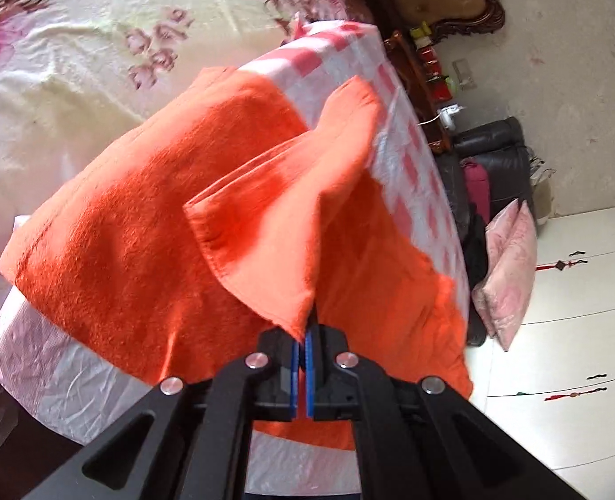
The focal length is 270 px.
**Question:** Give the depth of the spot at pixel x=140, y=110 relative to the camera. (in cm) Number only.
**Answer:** 20.2

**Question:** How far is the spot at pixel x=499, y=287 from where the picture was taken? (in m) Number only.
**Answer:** 0.897

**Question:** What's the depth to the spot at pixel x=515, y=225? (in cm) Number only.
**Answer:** 99.2

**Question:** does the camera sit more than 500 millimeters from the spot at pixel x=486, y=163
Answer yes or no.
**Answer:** Yes

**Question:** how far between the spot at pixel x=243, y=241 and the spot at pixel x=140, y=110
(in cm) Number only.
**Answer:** 19.9

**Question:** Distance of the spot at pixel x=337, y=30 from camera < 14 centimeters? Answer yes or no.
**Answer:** No

